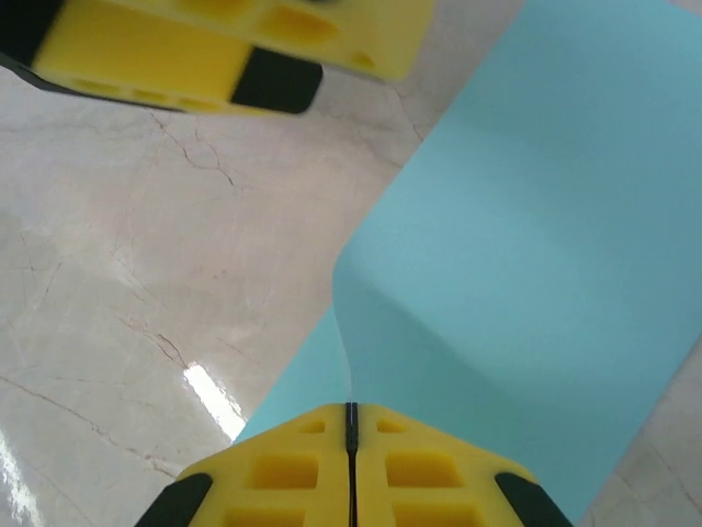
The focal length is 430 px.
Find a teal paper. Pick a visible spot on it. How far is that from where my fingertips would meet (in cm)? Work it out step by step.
Where the fingertips would meet: pixel (352, 427), depth ≈ 9.3 cm
Teal paper: pixel (518, 286), depth ≈ 13.3 cm
Ahead = object depth - fingertip depth = 13.3 - 9.3 = 4.0 cm
Right of the fingertips ≈ 5.2 cm
Down from the fingertips ≈ -2.9 cm
Straight-line distance = √(ahead² + right² + down²) = √(4.0² + 5.2² + (-2.9)²) = 7.2 cm
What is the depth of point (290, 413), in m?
0.143
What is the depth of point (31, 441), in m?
0.164
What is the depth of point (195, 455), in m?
0.147
